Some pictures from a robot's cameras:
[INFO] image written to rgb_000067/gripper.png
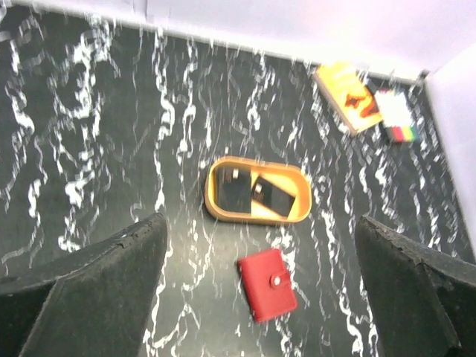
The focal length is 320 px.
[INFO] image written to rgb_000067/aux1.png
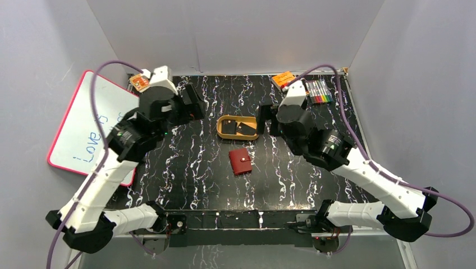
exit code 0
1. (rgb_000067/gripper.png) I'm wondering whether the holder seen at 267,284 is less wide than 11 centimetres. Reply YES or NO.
YES
